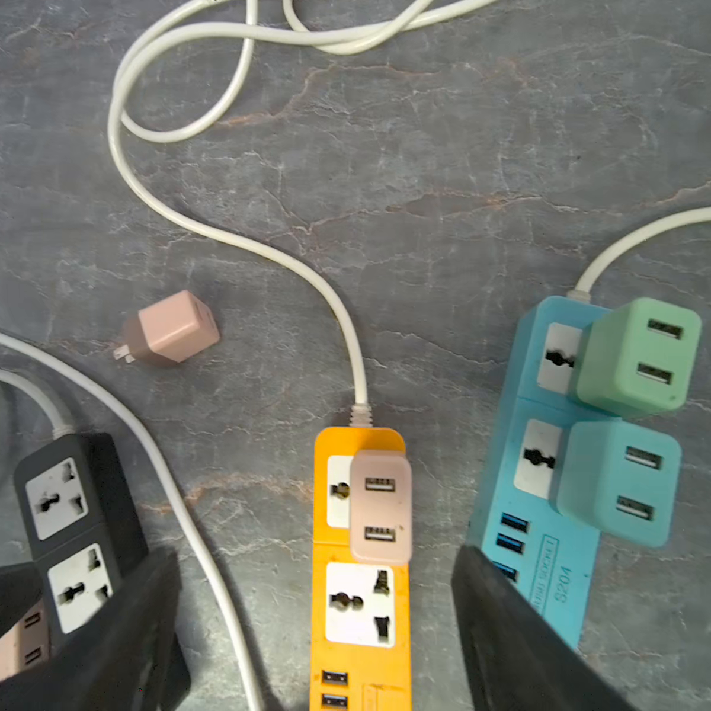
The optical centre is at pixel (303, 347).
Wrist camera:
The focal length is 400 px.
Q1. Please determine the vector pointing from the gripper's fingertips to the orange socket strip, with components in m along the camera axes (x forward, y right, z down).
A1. (0.099, 0.024, 0.101)

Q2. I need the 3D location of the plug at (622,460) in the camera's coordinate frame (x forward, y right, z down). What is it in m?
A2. (0.153, 0.118, 0.042)

